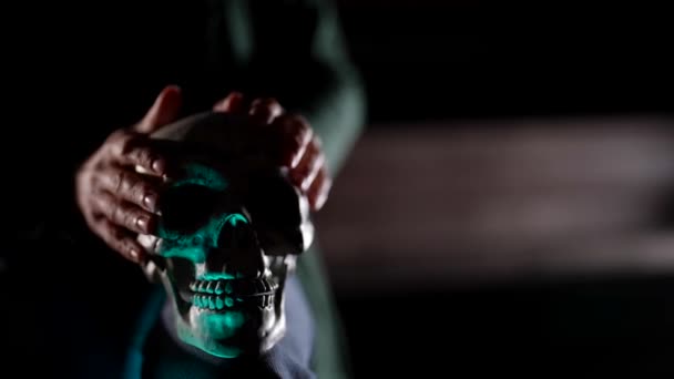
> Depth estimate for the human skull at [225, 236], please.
75.9 cm
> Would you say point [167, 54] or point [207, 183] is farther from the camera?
point [167, 54]
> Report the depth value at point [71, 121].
91.9 cm
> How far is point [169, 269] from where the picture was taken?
78.1 cm
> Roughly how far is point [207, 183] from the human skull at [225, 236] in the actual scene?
4.8 cm
